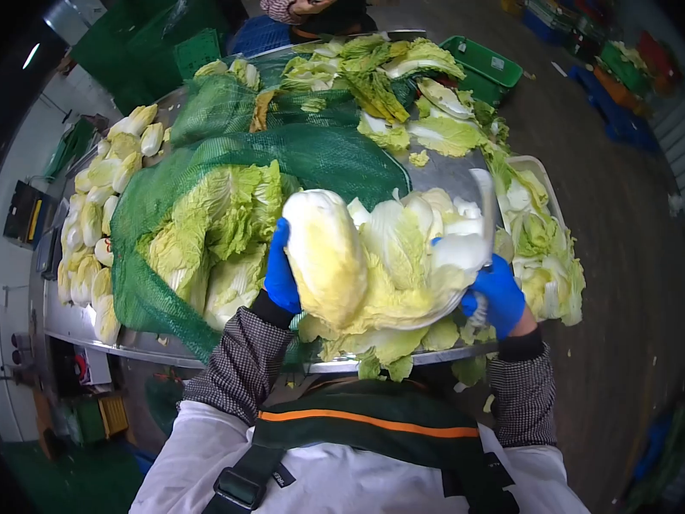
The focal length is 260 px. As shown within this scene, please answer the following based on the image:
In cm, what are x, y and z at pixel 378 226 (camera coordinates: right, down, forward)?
(6.6, -5.6, 47.9)

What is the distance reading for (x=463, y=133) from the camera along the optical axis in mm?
568

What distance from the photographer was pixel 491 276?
0.279m

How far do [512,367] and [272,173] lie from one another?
1.597ft

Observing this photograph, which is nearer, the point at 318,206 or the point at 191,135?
the point at 318,206

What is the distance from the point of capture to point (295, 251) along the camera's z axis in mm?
325

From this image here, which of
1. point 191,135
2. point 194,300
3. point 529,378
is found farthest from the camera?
point 191,135

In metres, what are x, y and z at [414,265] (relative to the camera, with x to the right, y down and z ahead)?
(0.127, 0.015, 0.451)

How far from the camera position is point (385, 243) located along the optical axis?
0.456 metres

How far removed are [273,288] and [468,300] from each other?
0.262 meters

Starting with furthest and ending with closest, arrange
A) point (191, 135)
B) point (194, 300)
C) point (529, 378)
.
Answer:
1. point (191, 135)
2. point (194, 300)
3. point (529, 378)

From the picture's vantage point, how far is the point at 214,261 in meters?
0.511

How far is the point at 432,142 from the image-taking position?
0.597 meters

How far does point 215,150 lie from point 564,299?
3.315 feet

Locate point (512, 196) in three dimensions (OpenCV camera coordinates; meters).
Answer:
(0.577, -0.213, 0.744)

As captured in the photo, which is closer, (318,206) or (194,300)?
(318,206)

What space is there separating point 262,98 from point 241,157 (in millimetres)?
202

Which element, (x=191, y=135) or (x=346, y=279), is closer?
(x=346, y=279)

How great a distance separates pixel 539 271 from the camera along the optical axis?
62.0cm

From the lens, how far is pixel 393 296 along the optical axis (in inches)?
13.49

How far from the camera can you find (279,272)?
0.350 m

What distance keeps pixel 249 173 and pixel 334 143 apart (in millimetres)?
192

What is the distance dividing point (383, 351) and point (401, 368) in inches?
1.91
